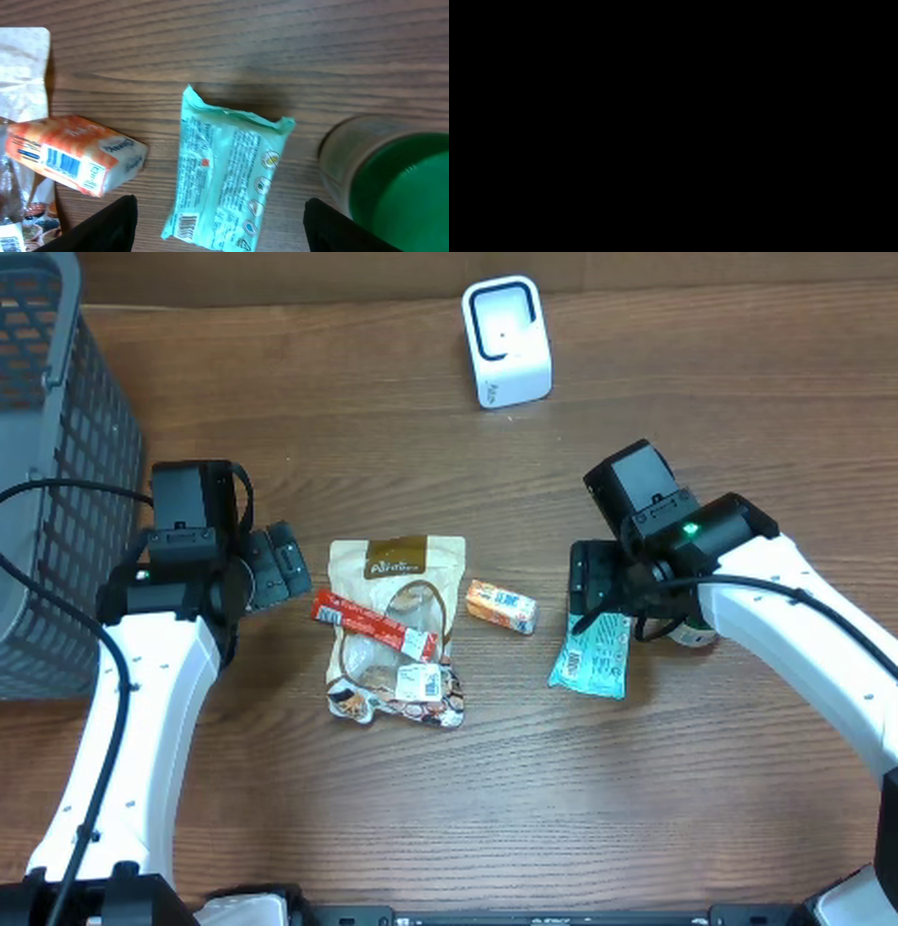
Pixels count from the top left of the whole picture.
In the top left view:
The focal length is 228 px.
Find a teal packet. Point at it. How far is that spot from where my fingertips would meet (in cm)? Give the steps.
Where the fingertips would meet: at (222, 208), depth ~ 9.5 cm
Teal packet: at (228, 178), depth ~ 15.8 cm
Forward = object depth - fingertip depth = 15.8 - 9.5 = 6.3 cm
Right of the fingertips ~ 0.4 cm
Down from the fingertips ~ 0.2 cm
Total distance = sqrt(forward**2 + right**2 + down**2) = sqrt(6.3**2 + 0.4**2 + 0.2**2) = 6.3 cm
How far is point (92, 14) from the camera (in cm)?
17.7
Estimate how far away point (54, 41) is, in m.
0.19
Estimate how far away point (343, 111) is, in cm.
16.3
